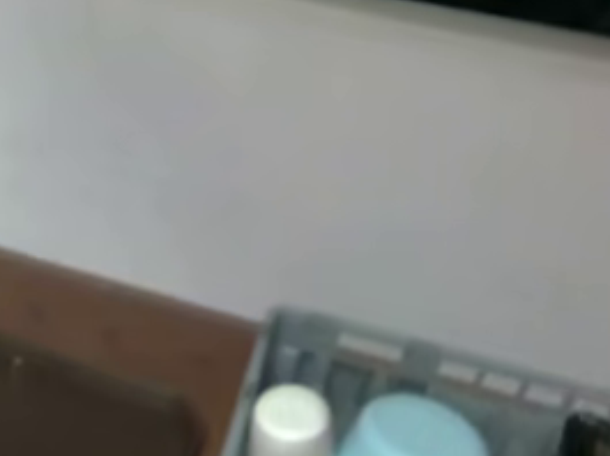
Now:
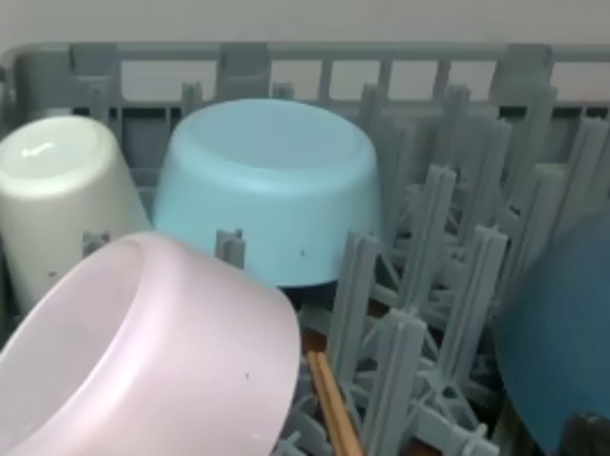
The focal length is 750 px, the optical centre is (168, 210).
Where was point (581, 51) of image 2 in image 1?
out of view
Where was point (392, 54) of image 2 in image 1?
[532, 378]
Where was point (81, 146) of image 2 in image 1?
[309, 414]
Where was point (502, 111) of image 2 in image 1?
hidden
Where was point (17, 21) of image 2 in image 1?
[275, 265]
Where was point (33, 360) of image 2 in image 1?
out of view
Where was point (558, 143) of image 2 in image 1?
out of view
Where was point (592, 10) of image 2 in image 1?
out of view
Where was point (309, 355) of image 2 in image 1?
out of view
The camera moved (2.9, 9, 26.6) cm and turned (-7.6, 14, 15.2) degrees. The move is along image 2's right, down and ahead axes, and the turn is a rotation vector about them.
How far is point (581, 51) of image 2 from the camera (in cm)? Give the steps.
Same point in image 1: out of view, so can't triangulate
Estimated depth: about 48.4 cm
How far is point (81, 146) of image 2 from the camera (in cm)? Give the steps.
Same point in image 1: (309, 414)
Lens distortion: small
Corrected for the turn = (309, 414) rotated by (7.6, -14, -15.2) degrees = (158, 290)
Shift in y = 290 - 146 = 144 px
Pixels from centre = 290 - 210 = 80 px
Depth = (focal length * move down - pixels from centre * move ahead) / shift = (750 * 9 - 80 * 26.6) / 144 = (6750 - 2128) / 144 = 4622 / 144 = 32.1 cm
